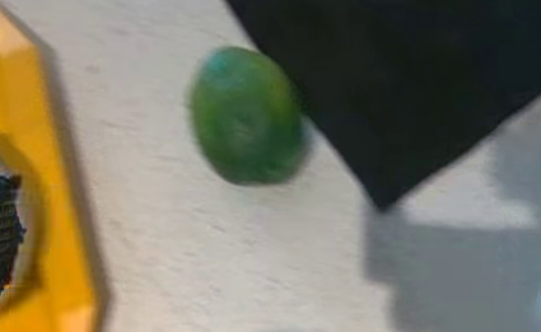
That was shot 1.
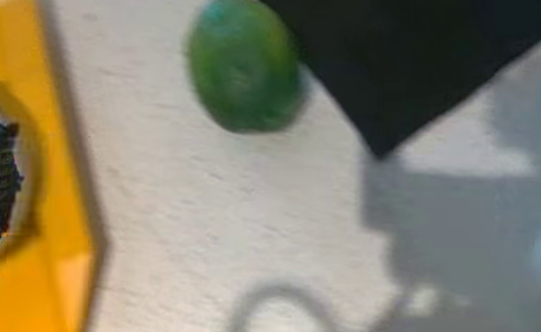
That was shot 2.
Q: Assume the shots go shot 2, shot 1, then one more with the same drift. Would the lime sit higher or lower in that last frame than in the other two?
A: lower
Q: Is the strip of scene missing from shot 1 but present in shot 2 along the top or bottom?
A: bottom
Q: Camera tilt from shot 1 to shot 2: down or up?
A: down
